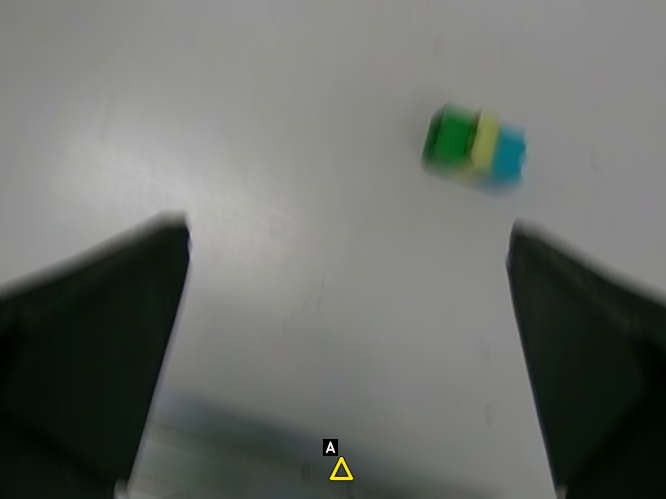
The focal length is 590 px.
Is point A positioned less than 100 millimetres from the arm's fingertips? no
